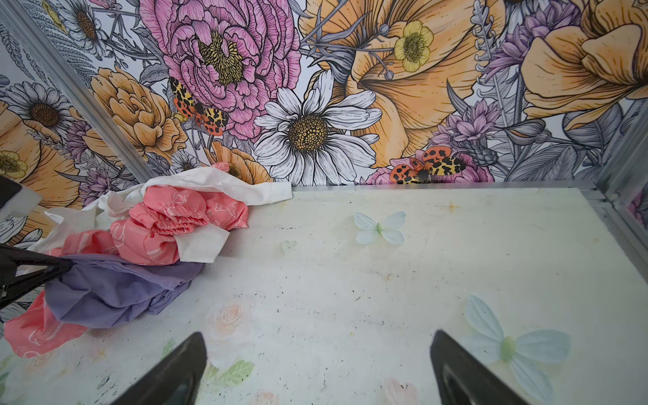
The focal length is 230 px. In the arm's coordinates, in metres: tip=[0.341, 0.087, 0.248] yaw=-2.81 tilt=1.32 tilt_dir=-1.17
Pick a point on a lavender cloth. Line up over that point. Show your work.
Lavender cloth: at (109, 290)
Going straight down, the gripper lands: below the image
Error right in the image: about -0.372 m
Error up in the image: about 0.159 m
Image right, in the arm's axes = (cos(yaw), sin(yaw)) = (cos(-2.81), sin(-2.81)) = (-0.946, -0.326)
Image up, in the arm's axes = (-sin(yaw), cos(yaw)) = (0.326, -0.946)
Move = error right * image right + error up * image up = -0.372 * (-0.946, -0.326) + 0.159 * (0.326, -0.946) = (0.404, -0.029) m
Target = tip + move = (0.341, 0.087) + (0.404, -0.029) = (0.745, 0.058) m
Distance to move = sqrt(0.404^2 + (-0.029)^2) = 0.405 m
Lined up already (within 0.02 m)? 0.405 >= 0.02, so no
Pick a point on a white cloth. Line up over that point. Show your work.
White cloth: at (201, 243)
Going straight down, the gripper lands: below the image
Error right in the image: about -0.265 m
Error up in the image: about 0.251 m
Image right, in the arm's axes = (cos(yaw), sin(yaw)) = (cos(-2.81), sin(-2.81)) = (-0.946, -0.326)
Image up, in the arm's axes = (-sin(yaw), cos(yaw)) = (0.326, -0.946)
Move = error right * image right + error up * image up = -0.265 * (-0.946, -0.326) + 0.251 * (0.326, -0.946) = (0.333, -0.151) m
Target = tip + move = (0.341, 0.087) + (0.333, -0.151) = (0.674, -0.064) m
Distance to move = sqrt(0.333^2 + (-0.151)^2) = 0.366 m
Lined up already (within 0.02 m)? 0.366 >= 0.02, so no
